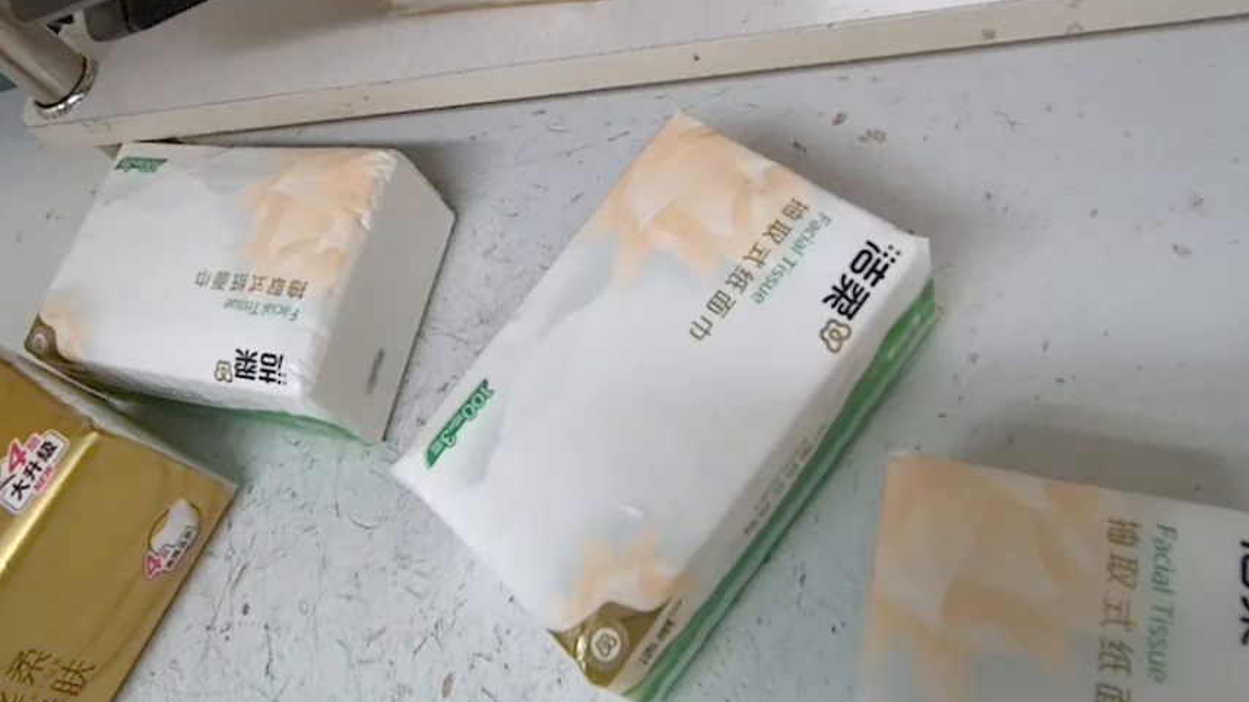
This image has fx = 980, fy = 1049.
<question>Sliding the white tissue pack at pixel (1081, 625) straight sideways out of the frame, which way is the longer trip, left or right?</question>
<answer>left</answer>
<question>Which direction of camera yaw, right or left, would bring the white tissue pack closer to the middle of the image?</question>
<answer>right</answer>
